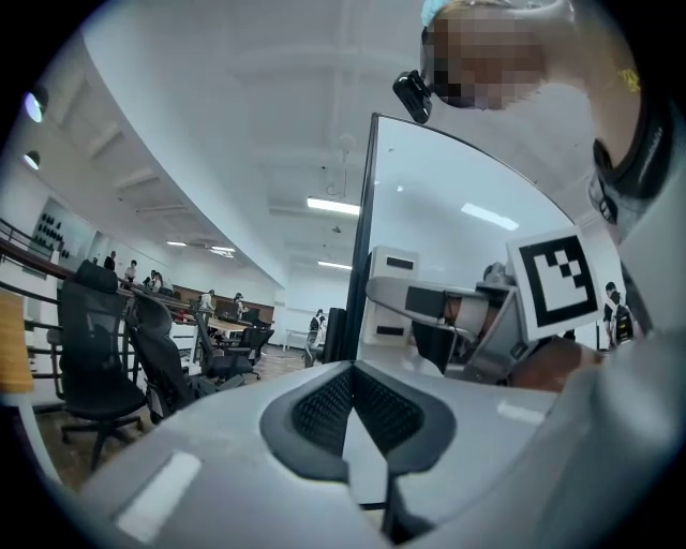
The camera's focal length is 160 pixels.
estimated depth of the spot at pixel <310, 307> (millimetres): 4121
estimated depth of the spot at pixel <227, 285> (millimetres): 3843
distant one of the spot at pixel <490, 240>, the spot at pixel <196, 253>: spot at pixel <196, 253>
the spot at pixel <461, 251> range from camera (millimetres): 276
